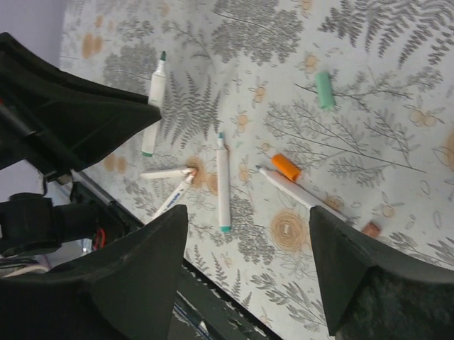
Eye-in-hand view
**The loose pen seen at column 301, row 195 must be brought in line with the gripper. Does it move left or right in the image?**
Left.

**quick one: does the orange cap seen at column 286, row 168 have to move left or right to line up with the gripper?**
Left.

